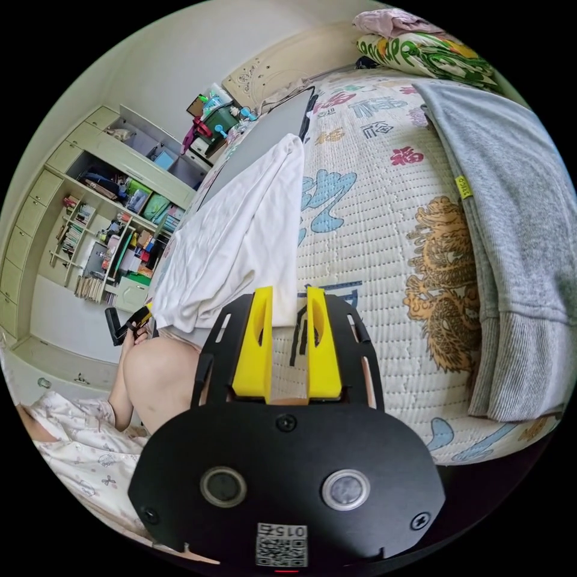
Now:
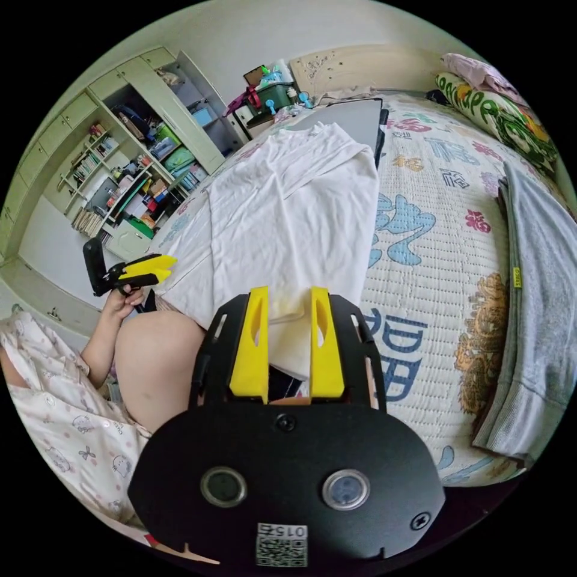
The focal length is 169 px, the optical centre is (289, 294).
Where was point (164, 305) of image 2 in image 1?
[165, 338]
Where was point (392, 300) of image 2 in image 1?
[321, 270]
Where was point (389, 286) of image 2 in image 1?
[316, 258]
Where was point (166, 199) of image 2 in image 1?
[155, 246]
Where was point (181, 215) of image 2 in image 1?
[167, 257]
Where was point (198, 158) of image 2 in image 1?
[172, 200]
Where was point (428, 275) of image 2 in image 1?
[353, 232]
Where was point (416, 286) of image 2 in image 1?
[341, 247]
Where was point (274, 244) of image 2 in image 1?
[220, 258]
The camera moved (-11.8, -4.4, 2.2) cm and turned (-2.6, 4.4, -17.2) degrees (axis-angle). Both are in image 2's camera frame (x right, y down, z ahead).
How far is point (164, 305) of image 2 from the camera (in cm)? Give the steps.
In image 1: (165, 338)
Lens distortion: too large to triangulate
Depth by eye ≈ 45.2 cm
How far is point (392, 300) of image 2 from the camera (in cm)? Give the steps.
In image 1: (321, 270)
Lens distortion: too large to triangulate
Depth by eye ≈ 23.0 cm
